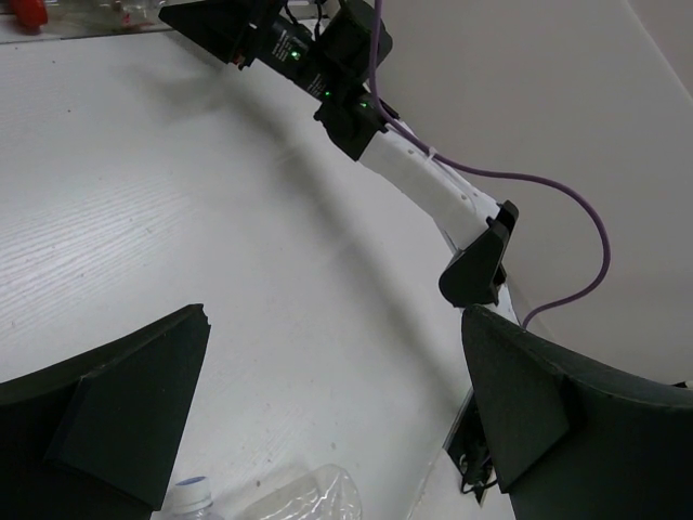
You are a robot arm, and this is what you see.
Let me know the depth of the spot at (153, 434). 109mm.
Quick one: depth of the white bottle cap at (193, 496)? 349mm.
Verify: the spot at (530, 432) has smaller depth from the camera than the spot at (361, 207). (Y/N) Y.
